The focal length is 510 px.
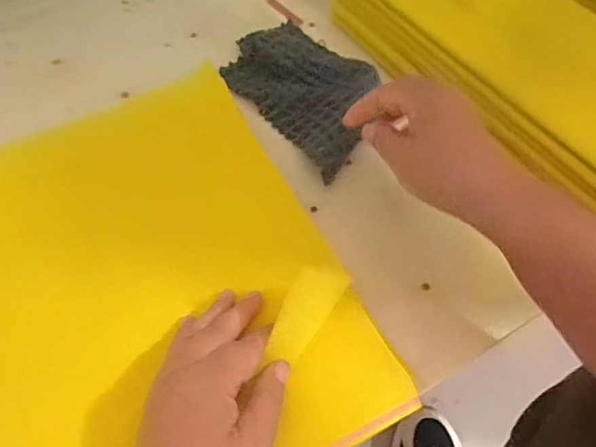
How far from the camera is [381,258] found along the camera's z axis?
0.408 m

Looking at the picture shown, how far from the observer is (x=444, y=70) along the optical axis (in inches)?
17.88

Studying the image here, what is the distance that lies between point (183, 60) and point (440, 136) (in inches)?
12.51

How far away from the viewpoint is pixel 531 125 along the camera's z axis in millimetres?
408

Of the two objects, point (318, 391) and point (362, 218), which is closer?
point (318, 391)

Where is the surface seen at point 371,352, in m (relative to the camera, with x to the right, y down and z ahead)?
(0.046, 0.082, 0.325)

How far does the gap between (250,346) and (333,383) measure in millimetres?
62

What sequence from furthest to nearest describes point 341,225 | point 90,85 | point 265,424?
point 90,85 → point 341,225 → point 265,424

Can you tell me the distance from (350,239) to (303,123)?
0.119m

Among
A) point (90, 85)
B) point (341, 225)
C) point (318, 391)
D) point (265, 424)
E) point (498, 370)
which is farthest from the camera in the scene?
point (498, 370)

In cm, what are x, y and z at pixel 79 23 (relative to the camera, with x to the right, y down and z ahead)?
(-23.9, -21.9, 56.3)

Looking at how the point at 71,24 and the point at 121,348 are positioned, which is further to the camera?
the point at 71,24

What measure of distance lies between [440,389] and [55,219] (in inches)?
23.76

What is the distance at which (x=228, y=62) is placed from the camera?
52.4 cm

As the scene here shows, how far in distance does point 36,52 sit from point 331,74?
1.011 ft

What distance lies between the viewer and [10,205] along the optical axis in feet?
1.304

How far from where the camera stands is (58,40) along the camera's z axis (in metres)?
0.545

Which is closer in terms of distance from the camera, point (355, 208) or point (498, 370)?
point (355, 208)

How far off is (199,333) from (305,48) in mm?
312

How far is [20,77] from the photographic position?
1.680ft

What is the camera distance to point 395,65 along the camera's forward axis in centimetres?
49.7

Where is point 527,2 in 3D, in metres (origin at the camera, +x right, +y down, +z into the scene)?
(0.205, -0.197, 0.459)

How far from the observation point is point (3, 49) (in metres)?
0.534
